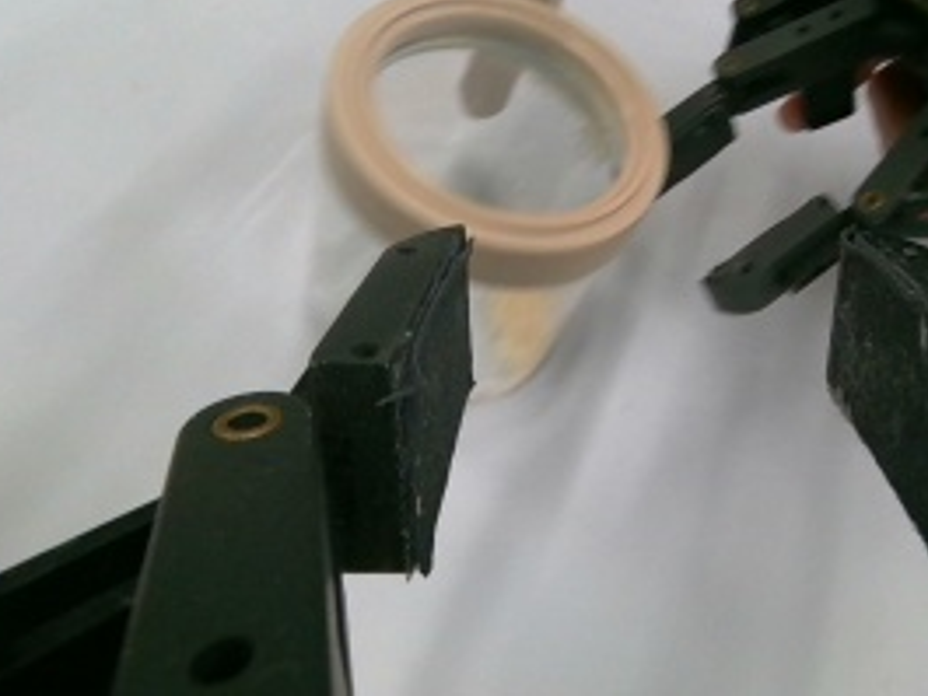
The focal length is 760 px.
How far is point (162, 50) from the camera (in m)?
0.262
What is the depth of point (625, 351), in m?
0.262
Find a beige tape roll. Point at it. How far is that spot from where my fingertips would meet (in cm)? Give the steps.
Where the fingertips would meet: pixel (645, 290), depth: about 11.2 cm
Beige tape roll: pixel (548, 250), depth: about 15.9 cm
Forward = object depth - fingertip depth = 15.9 - 11.2 = 4.7 cm
Right of the fingertips: about -1.6 cm
Down from the fingertips: about -0.8 cm
Straight-line distance = sqrt(forward^2 + right^2 + down^2) = sqrt(4.7^2 + (-1.6)^2 + (-0.8)^2) = 5.0 cm
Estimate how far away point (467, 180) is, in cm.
27.7
